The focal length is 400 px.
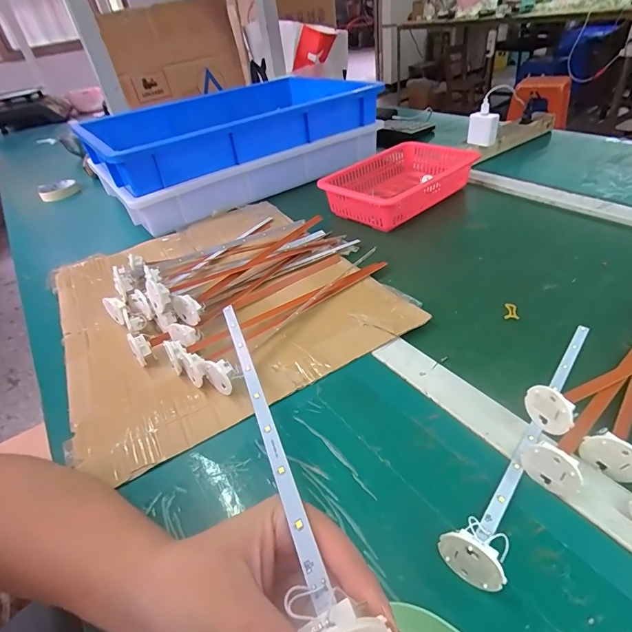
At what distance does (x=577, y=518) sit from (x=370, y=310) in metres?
0.265

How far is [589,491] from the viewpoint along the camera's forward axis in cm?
27.6

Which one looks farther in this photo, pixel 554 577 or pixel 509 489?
pixel 509 489

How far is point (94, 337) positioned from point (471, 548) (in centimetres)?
47.4

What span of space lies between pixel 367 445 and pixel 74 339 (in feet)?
1.312

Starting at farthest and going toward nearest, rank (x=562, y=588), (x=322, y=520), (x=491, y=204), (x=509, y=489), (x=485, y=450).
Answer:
(x=491, y=204), (x=485, y=450), (x=509, y=489), (x=562, y=588), (x=322, y=520)

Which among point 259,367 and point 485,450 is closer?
point 485,450

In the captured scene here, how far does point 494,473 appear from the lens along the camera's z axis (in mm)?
296

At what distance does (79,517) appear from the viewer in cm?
25.3

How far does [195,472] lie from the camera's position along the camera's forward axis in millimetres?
334

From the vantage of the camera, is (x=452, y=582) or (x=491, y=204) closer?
(x=452, y=582)

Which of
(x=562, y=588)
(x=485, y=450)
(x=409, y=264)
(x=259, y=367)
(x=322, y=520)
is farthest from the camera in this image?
(x=409, y=264)

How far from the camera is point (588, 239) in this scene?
1.775 feet

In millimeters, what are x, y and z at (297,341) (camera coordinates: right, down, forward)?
(-20, 28, 438)

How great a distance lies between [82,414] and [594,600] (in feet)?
1.455

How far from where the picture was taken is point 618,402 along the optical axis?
1.055ft

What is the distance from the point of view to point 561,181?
0.682 meters

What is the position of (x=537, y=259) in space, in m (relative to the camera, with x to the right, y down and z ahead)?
(0.289, -0.074, 0.518)

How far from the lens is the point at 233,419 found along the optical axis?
0.367 m

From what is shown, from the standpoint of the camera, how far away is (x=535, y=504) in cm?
27.5

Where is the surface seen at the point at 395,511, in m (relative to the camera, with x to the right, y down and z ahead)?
(0.057, 0.141, 0.286)

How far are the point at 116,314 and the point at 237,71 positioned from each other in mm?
1097

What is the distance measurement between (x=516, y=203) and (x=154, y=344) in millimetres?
599
